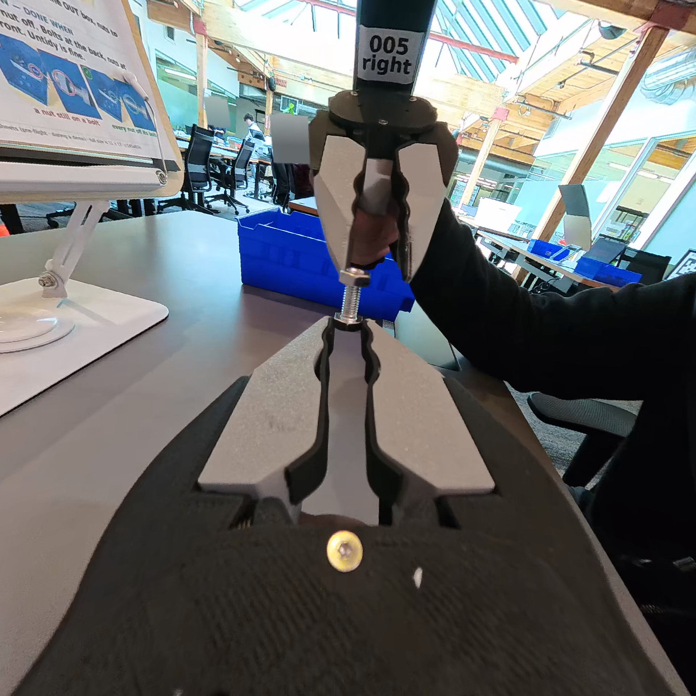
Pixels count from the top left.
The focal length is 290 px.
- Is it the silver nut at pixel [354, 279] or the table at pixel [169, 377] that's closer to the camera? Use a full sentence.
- Between the table at pixel [169, 377] and the silver nut at pixel [354, 279], the nearer to the camera turns out to be the silver nut.
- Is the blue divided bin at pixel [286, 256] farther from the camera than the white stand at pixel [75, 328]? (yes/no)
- yes
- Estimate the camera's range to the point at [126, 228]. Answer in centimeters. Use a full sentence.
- Looking through the camera, the point at [126, 228] is about 58.4 centimeters away.
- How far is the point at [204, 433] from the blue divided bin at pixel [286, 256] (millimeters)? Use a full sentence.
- distance from the point at [204, 433] to the blue divided bin at pixel [286, 256] is roughly 411 millimeters
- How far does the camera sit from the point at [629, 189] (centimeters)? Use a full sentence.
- The point at [629, 189] has a depth from the camera of 426.3 centimeters.
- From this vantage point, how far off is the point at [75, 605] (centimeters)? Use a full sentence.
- The range from the camera to the point at [75, 605] is 4.7 centimeters.
